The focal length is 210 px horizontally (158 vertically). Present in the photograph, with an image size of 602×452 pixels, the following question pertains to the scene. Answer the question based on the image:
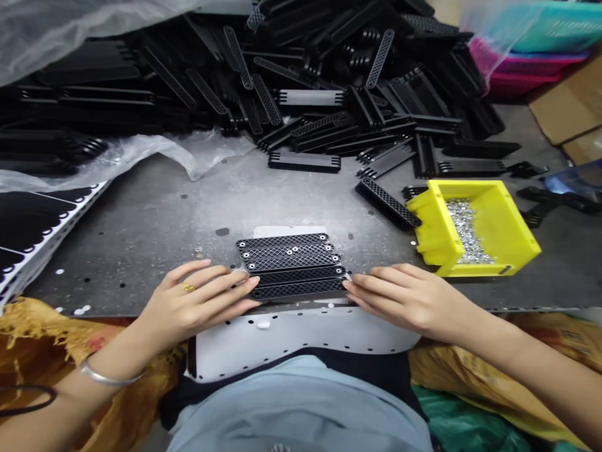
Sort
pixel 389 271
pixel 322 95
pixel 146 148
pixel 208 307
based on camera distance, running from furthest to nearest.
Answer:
pixel 322 95 > pixel 146 148 > pixel 389 271 > pixel 208 307

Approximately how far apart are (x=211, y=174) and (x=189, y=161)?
4.6 centimetres

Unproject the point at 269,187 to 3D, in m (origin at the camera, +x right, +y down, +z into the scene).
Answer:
(-0.056, -0.089, 0.362)

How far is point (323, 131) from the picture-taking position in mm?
390

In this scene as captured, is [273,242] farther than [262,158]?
No

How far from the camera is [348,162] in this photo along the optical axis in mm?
411

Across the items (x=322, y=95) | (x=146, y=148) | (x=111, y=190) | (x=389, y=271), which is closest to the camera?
(x=389, y=271)

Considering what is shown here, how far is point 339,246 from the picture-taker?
0.339 metres

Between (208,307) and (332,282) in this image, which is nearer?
(208,307)

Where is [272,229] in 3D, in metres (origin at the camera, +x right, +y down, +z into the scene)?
(-0.047, 0.007, 0.332)

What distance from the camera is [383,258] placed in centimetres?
34.2

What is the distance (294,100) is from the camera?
0.401m

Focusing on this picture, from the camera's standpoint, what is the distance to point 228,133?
0.385 meters

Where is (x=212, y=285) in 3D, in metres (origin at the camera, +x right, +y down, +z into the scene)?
(-0.093, 0.083, 0.210)

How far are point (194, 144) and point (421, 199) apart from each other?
418 millimetres

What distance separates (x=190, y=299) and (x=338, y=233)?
243mm

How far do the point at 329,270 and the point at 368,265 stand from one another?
8.3 centimetres

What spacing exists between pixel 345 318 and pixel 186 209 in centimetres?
32.6

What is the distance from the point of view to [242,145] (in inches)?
15.27

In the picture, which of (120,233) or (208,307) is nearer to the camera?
(208,307)

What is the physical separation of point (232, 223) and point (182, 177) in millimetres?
146

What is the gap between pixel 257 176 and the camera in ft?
1.213

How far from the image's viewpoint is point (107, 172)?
10.60 inches
